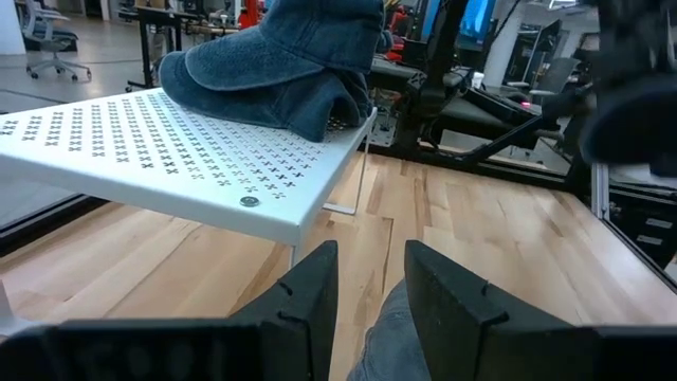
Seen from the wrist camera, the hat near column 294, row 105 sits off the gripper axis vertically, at 2.6 centimetres up.
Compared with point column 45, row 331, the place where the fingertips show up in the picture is higher.
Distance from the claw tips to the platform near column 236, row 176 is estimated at 11.4 centimetres.
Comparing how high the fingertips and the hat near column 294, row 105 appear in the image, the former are lower.
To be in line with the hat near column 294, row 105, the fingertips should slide 5.2 centimetres to the left.
